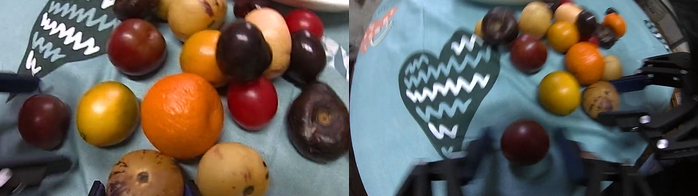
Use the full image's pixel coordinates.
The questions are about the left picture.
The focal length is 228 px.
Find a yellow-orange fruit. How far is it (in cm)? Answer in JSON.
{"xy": [106, 113], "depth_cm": 12.7}
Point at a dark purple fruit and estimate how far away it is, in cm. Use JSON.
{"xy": [318, 128], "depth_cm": 9.9}
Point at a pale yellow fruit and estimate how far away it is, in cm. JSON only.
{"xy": [231, 176], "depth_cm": 9.6}
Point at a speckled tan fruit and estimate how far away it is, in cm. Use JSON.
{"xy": [145, 192], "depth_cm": 10.7}
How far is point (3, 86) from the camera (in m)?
0.151
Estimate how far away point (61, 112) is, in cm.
15.4
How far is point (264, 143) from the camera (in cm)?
12.4
